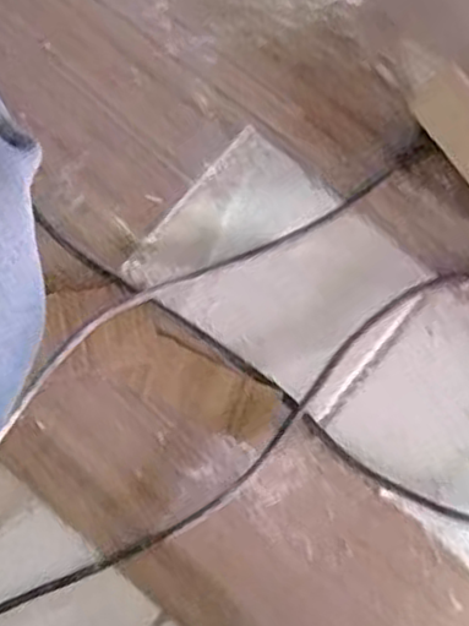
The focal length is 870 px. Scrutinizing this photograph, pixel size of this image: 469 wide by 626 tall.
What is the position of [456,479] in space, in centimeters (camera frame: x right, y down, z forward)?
(14.9, 11.4, 61.5)

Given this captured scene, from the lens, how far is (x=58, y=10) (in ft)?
2.135

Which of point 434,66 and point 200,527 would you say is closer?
point 200,527

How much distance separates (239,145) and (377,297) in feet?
0.495

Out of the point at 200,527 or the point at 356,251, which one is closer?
the point at 200,527

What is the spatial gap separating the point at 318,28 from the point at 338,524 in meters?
0.369

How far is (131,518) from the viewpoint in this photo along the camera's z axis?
0.583 m

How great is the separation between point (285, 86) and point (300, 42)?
0.038m

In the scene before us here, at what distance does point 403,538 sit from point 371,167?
0.266 meters

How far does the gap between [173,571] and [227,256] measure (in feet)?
0.736

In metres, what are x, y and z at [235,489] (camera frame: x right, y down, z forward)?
(0.000, 0.121, 0.595)

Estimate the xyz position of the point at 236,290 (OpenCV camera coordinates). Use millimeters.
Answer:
(1, -15, 630)

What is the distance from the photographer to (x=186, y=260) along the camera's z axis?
0.629 metres

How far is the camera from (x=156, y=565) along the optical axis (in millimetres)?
577

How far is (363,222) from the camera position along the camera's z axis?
0.651 meters

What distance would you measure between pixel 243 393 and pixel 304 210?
0.475 feet

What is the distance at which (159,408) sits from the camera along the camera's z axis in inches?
23.65

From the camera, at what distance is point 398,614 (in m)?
0.590

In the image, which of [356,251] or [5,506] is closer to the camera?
[5,506]

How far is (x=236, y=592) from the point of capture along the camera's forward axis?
57.9 centimetres

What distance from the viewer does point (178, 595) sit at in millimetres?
574
